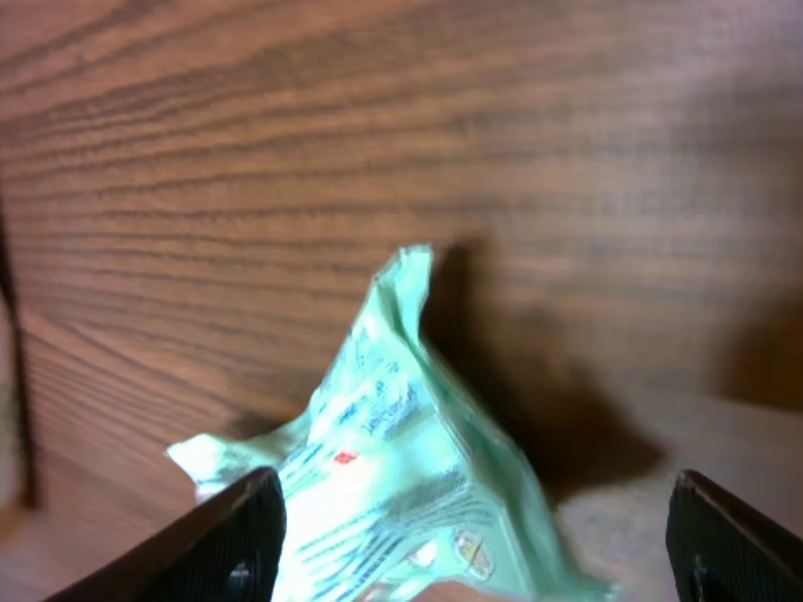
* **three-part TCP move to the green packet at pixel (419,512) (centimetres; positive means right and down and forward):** [-1.3, 3.0, 2.6]
